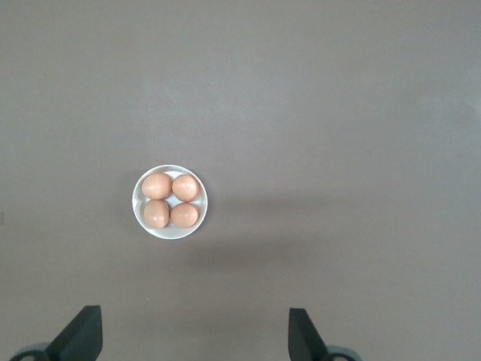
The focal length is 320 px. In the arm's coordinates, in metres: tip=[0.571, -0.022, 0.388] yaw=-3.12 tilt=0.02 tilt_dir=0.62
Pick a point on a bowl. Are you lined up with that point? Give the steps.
Bowl: at (170, 203)
Going straight down, the gripper lands at: (214, 205)
Gap right in the picture ≈ -0.072 m
Gap up in the picture ≈ 0.007 m
Picture right, in the arm's axes = (cos(yaw), sin(yaw)) = (cos(-3.12), sin(-3.12)) = (-1.000, -0.022)
Picture up, in the arm's axes = (-sin(yaw), cos(yaw)) = (0.022, -1.000)
Move = gap right · picture right + gap up · picture up = -0.072 · (-1.000, -0.022) + 0.007 · (0.022, -1.000) = (0.072, -0.005) m
Goal = tip + move = (0.571, -0.022) + (0.072, -0.005) = (0.643, -0.027) m
Length of the move = √(0.072² + (-0.005)²) = 0.072 m
Lined up (within 0.02 m)? 0.072 ≥ 0.02, so no
